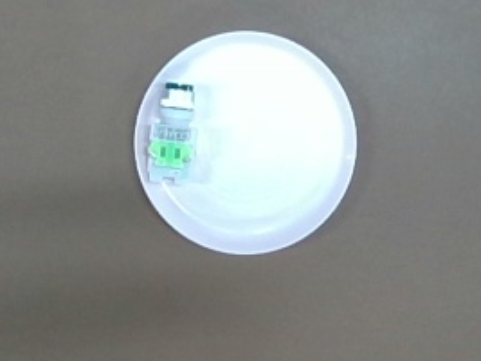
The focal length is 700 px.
**Question:** Please work out how wide the plate is. [cm] Leave out the unit.
**Answer:** 18.5

**Question:** What's the camera depth reading for the switch? [cm] Leave out the unit.
**Answer:** 56.9

